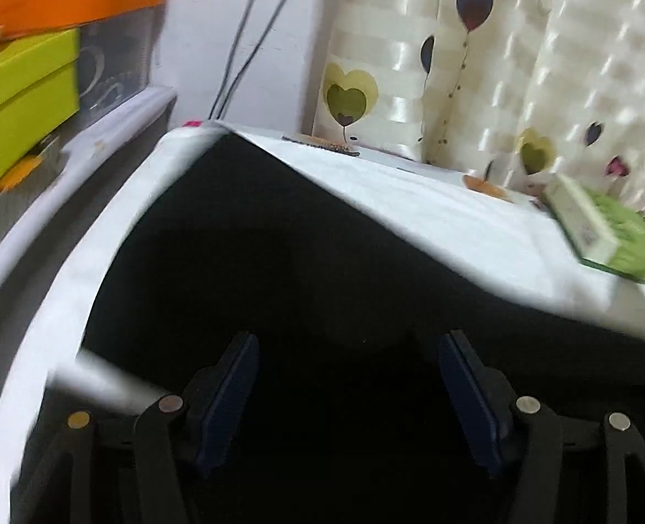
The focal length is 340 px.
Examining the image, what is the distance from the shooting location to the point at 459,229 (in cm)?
30.2

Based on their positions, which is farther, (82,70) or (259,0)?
(259,0)

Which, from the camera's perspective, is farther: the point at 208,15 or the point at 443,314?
the point at 208,15

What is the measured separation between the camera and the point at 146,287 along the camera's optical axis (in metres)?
0.191

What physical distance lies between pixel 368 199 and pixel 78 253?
245 millimetres

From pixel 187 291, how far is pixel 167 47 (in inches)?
16.63

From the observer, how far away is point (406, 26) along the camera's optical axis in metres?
0.267

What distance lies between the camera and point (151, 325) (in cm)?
17.5

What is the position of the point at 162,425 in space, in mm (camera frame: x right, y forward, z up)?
(-39, 68, -39)

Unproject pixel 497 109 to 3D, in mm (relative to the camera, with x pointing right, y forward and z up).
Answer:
(208, 338, 182)

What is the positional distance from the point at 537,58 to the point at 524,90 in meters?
0.052

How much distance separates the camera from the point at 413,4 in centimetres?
24.8

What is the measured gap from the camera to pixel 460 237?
295mm

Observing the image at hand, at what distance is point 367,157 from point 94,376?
334mm

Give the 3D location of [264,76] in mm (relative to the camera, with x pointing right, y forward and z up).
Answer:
(-87, 431, 264)

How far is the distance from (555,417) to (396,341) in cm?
14.2

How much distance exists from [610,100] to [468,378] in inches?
20.35

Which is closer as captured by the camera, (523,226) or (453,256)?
(453,256)

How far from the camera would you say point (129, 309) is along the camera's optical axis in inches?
6.97

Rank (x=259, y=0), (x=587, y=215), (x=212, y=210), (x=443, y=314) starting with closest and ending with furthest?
(x=443, y=314) < (x=212, y=210) < (x=587, y=215) < (x=259, y=0)

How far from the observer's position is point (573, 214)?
1.105 feet

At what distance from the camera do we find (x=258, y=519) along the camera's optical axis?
0.119m

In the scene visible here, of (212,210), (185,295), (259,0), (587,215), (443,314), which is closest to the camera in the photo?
(185,295)
